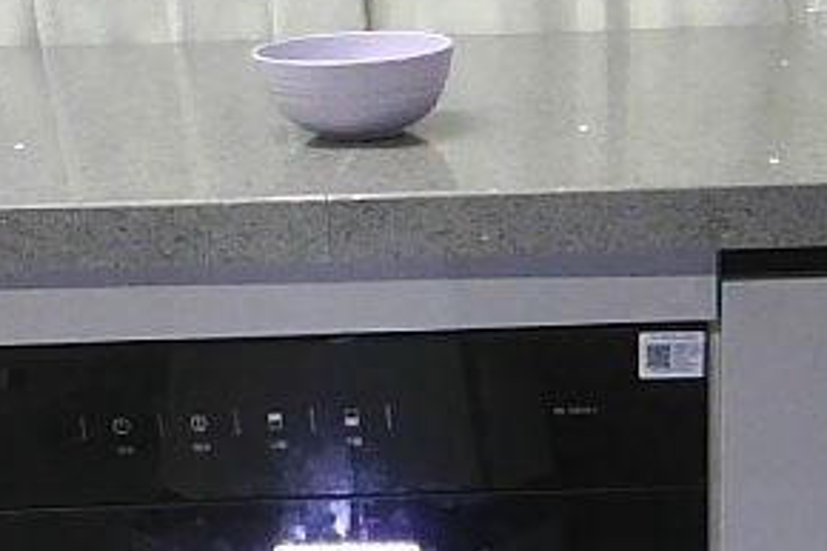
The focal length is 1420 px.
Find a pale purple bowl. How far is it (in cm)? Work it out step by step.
Pixel: (355, 87)
Endpoints: (269, 85), (443, 85)
Size in the image = 443 - 269 = 174 px
Real size ~ 11.1 cm
Distance = focal length * real size / size in the image = 1420 * 11.1 / 174 = 90.6 cm
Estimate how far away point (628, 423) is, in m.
0.878
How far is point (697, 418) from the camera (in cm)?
87.6
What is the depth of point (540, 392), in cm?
87.0
